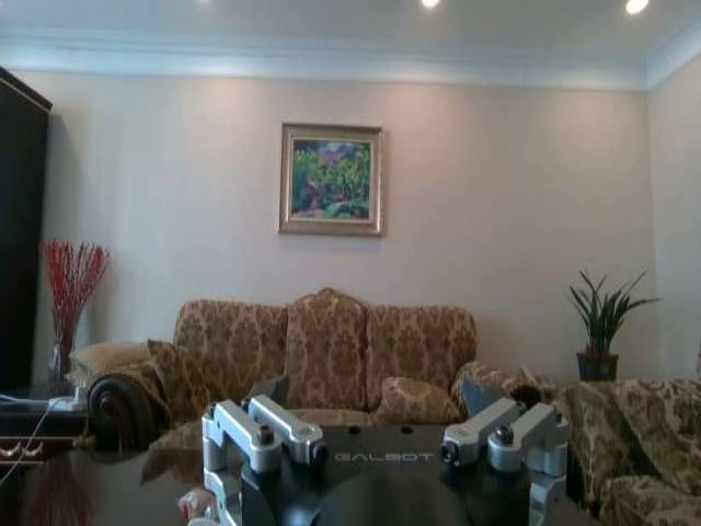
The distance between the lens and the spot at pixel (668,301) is 2.72 m.
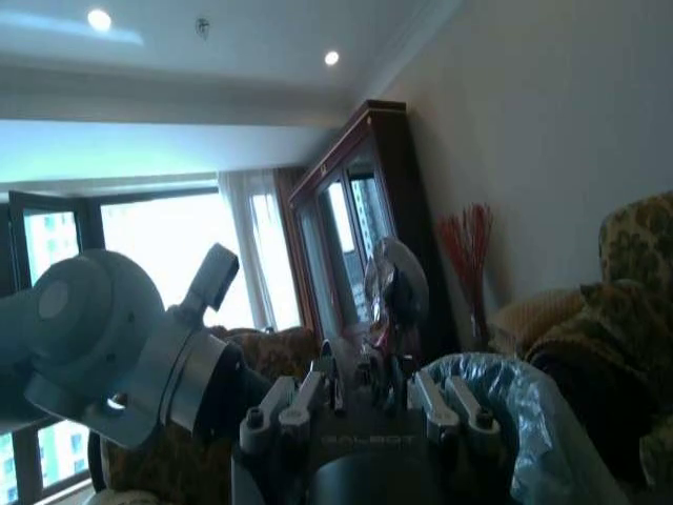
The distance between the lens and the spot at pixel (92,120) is 2.39 m.
